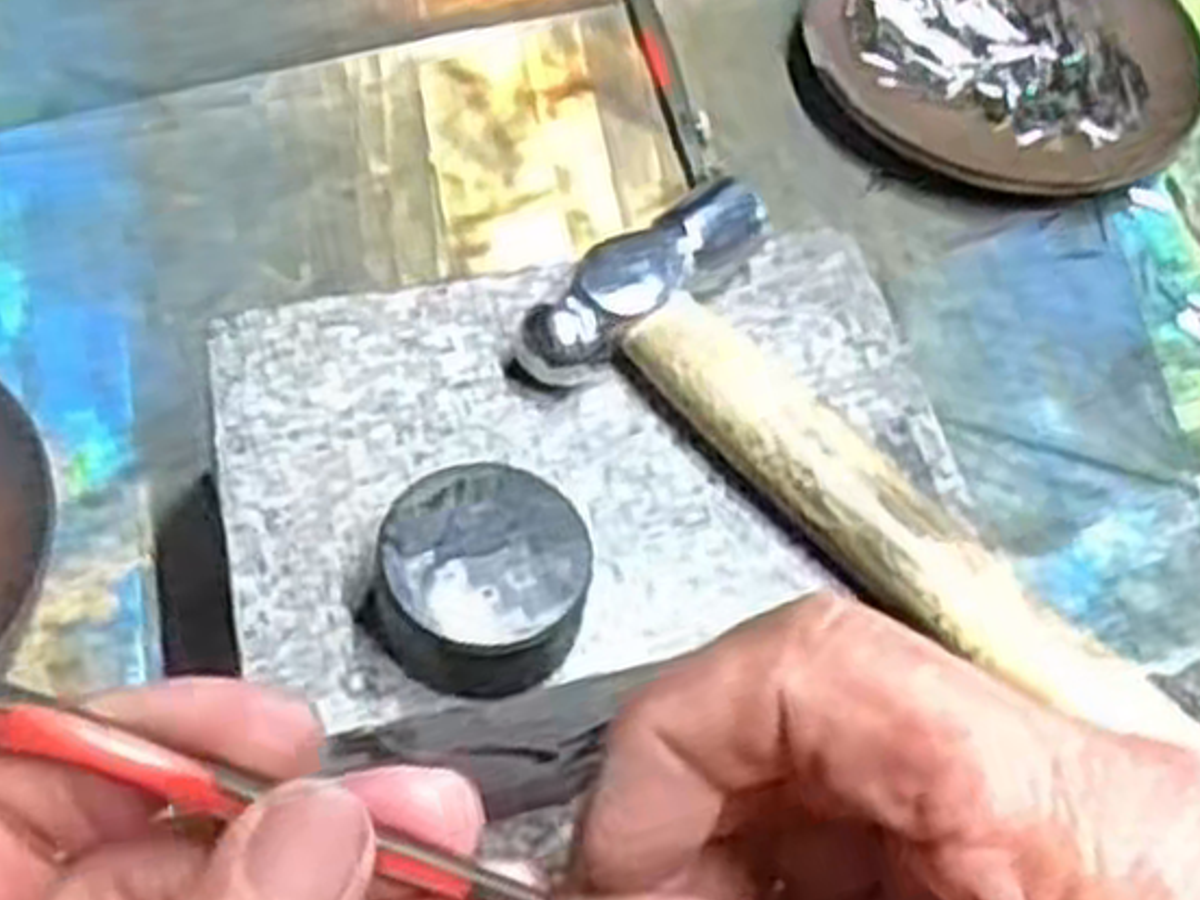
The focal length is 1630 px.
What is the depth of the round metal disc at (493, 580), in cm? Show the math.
Edges: (477, 461), (477, 698)
Actual span ≈ 4.3 cm
Apparent span = 698 - 461 = 237 px
Distance = focal length × actual span / apparent span = 1630 × 4.3 / 237 = 29.6 cm
